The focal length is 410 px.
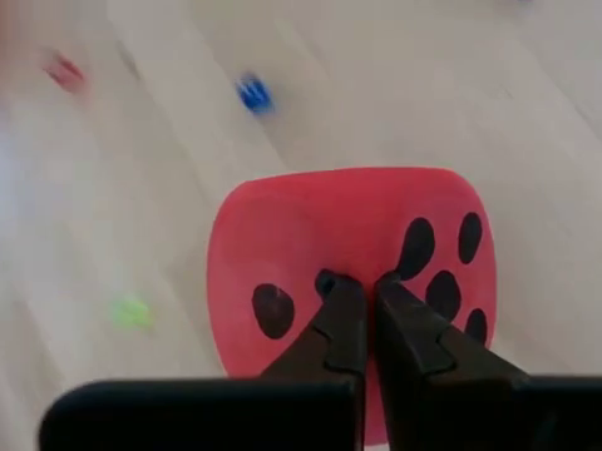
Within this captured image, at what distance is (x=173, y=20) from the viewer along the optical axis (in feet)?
0.841

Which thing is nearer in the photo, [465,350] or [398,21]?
[465,350]

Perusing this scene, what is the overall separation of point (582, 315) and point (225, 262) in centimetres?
17.0

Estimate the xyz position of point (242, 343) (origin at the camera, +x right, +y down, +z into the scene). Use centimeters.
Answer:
(-1.9, 3.9, 13.7)

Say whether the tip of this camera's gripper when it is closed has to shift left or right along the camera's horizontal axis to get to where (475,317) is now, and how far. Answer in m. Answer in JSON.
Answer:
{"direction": "right", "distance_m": 0.043}

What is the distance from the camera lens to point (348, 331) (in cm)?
7.1

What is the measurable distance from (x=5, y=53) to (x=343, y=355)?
1.103 ft

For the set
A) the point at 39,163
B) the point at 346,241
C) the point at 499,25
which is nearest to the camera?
the point at 346,241

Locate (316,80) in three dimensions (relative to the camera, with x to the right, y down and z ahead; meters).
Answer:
(0.009, -0.082, 0.228)

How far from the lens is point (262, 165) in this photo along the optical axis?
234 millimetres

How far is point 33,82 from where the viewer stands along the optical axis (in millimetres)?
282

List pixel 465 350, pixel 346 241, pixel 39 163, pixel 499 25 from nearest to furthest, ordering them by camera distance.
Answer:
pixel 465 350, pixel 346 241, pixel 499 25, pixel 39 163

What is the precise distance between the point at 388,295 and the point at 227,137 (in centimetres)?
17.7

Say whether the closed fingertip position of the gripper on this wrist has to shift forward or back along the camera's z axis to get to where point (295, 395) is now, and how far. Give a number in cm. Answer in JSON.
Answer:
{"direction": "back", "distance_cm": 7.4}

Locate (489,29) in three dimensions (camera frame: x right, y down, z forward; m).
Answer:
(0.099, -0.103, 0.205)

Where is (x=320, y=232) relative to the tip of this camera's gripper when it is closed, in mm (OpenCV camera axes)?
(-13, -16, 2)

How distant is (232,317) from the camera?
140mm

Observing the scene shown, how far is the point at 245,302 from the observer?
0.135m

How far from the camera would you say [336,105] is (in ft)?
0.736

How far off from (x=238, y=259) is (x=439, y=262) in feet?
0.211

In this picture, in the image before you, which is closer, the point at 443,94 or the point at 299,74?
the point at 443,94

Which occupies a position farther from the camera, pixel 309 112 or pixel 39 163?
pixel 39 163

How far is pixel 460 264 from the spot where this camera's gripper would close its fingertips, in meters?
0.042

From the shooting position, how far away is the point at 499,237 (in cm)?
19.7

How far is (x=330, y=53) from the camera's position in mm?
227

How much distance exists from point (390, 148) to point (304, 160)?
4.8 cm

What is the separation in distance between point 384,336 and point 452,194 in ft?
0.214
